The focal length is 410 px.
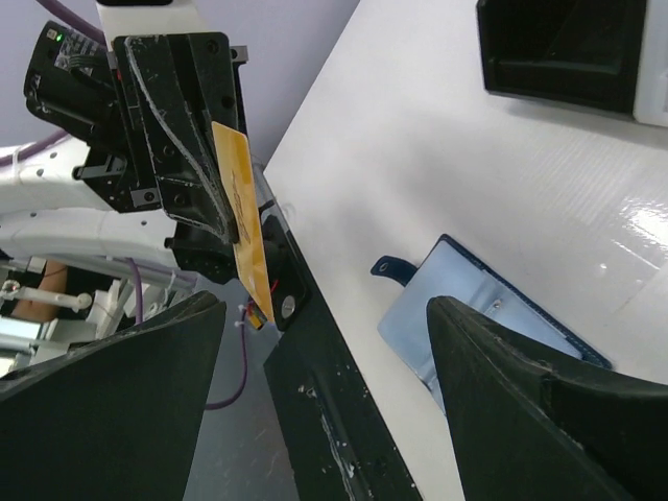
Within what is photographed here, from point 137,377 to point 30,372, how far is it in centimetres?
1.8

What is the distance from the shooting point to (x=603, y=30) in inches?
11.30

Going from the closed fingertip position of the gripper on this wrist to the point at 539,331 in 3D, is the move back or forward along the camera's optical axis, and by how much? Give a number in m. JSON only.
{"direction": "forward", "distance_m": 0.110}

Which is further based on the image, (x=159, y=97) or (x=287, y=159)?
(x=287, y=159)

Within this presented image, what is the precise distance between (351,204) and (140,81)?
11.61 inches

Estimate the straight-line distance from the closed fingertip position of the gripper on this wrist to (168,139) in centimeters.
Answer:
15.1

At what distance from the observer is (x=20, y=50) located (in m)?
0.554

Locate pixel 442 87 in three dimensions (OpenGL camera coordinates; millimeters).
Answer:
(113, 164, -417)

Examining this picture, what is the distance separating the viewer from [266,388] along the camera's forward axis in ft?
1.666

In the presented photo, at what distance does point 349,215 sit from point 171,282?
0.489 m

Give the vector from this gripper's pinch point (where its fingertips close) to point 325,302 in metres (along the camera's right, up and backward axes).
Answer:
(-0.005, -0.043, -0.316)

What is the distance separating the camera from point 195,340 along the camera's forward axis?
117 millimetres

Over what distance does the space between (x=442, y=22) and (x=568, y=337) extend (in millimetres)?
368

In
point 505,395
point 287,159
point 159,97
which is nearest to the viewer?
point 505,395

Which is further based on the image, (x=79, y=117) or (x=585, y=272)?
(x=79, y=117)

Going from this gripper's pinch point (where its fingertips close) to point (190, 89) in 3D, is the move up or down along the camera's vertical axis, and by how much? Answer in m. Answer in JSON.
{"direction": "up", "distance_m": 0.106}

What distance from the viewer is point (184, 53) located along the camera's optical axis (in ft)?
0.736

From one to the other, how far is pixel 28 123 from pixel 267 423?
553 mm

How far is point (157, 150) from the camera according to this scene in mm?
237

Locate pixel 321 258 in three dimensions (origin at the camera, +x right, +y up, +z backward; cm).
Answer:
(-1.1, -1.3, -49.7)

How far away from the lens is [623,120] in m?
0.258

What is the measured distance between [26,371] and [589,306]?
27.2 centimetres

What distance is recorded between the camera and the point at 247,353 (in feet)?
1.885

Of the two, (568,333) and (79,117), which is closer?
(568,333)

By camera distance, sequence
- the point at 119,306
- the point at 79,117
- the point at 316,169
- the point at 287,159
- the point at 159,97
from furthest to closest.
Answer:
1. the point at 119,306
2. the point at 287,159
3. the point at 316,169
4. the point at 79,117
5. the point at 159,97

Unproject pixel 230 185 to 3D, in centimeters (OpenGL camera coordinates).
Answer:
(-4.6, 2.8, -18.7)

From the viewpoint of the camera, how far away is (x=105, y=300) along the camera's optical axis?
1324 millimetres
